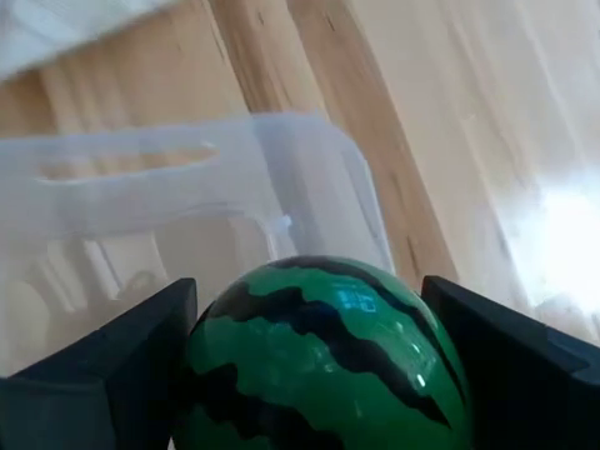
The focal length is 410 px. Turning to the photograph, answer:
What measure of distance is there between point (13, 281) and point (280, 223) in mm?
119

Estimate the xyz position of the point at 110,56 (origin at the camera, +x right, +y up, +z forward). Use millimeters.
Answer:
(-90, 80, 186)

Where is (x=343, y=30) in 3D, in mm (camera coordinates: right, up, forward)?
(25, 113, 239)

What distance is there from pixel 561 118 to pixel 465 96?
0.084 metres

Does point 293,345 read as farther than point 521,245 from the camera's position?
No

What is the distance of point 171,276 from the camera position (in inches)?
7.08

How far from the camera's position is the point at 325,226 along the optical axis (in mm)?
212

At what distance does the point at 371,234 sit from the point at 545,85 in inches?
7.22

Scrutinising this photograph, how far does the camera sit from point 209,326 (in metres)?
0.077

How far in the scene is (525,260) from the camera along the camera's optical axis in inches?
10.18

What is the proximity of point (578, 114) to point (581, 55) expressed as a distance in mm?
50

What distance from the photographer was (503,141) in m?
0.269

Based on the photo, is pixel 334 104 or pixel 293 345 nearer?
pixel 293 345

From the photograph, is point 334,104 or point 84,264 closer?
point 84,264

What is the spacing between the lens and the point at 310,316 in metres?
0.070

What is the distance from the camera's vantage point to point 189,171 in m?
0.191

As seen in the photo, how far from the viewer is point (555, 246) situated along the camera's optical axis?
270mm

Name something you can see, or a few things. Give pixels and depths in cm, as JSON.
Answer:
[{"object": "striped toy watermelon", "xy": [324, 344], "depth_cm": 6.7}]
